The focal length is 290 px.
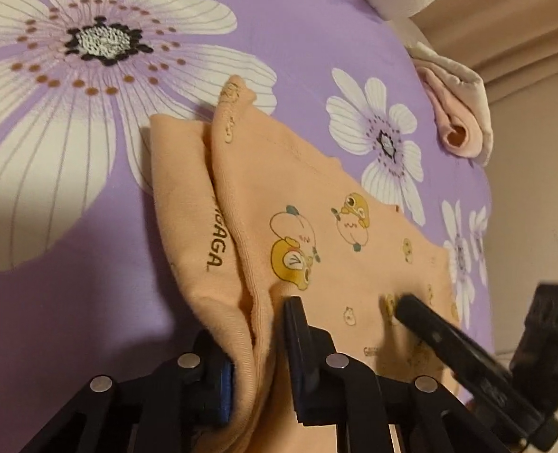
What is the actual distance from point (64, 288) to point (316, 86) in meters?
0.28

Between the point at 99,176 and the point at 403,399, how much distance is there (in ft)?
0.44

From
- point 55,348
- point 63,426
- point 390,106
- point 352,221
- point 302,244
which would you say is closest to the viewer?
point 63,426

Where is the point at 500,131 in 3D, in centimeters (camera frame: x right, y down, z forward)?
(115.6, -49.4, 114.7)

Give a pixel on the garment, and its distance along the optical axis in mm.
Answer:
[248, 285], 111 mm

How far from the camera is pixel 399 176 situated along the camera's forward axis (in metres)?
0.35

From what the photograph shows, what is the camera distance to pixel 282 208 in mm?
157

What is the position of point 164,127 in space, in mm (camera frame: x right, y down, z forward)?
(-52, -45, 121)

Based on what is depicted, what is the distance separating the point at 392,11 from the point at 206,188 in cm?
46.1

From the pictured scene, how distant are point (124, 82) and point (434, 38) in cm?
141.1

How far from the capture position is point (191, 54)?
0.539 feet

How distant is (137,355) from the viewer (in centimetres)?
9.3

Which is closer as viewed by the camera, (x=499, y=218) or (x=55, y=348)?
(x=55, y=348)

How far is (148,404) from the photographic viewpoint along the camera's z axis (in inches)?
2.29

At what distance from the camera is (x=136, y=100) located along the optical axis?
126mm

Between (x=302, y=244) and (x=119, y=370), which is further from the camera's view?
(x=302, y=244)

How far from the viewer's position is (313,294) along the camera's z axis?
6.07 inches

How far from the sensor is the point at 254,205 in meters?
0.14
